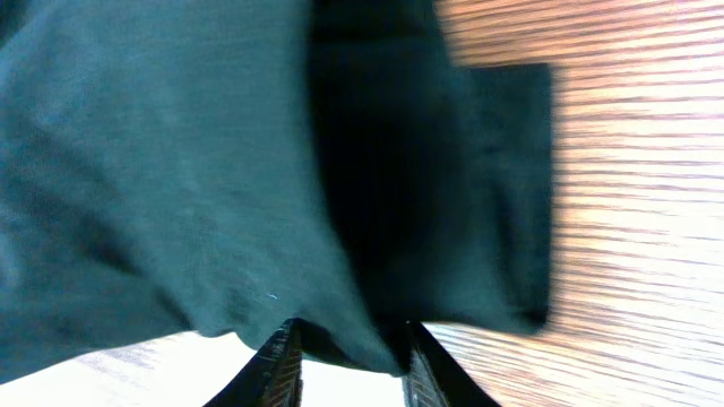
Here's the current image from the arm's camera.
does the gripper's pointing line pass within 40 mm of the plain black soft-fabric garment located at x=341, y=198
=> Yep.
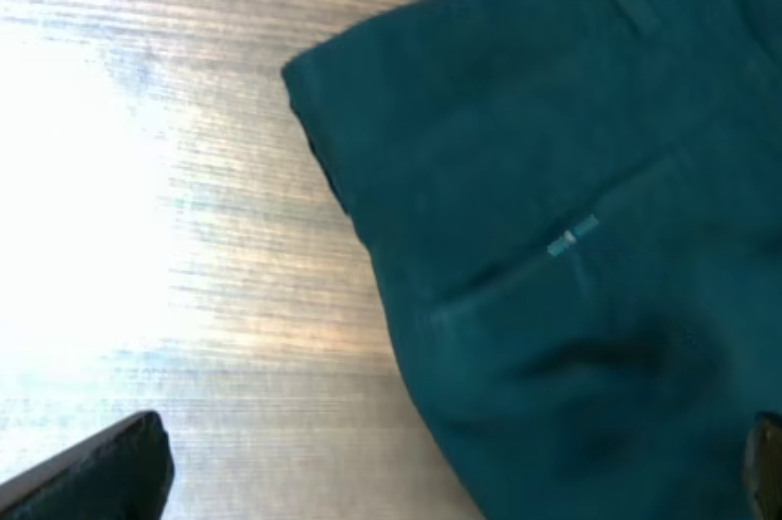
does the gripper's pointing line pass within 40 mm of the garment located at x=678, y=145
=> Nope.
